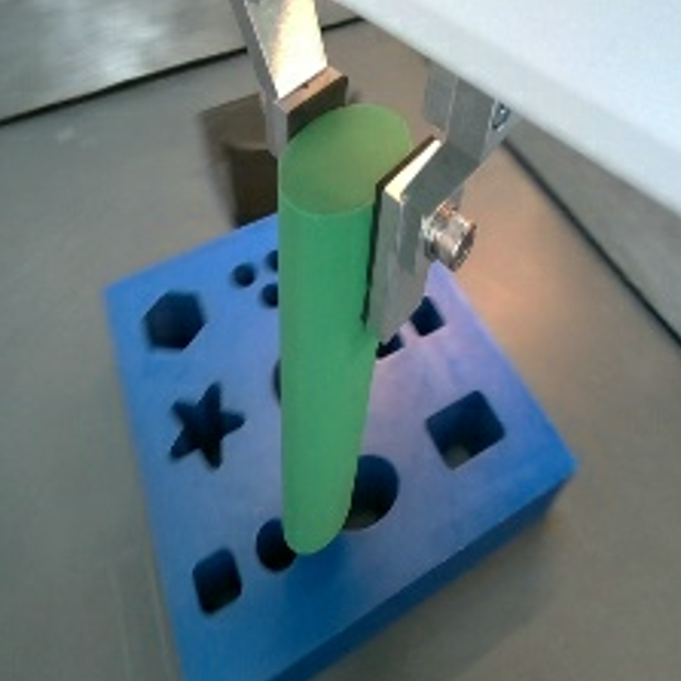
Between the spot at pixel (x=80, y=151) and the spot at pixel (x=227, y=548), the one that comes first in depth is the spot at pixel (x=227, y=548).
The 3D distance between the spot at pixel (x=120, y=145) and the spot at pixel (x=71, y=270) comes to 139 mm.
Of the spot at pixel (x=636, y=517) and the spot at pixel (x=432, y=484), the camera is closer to the spot at pixel (x=432, y=484).
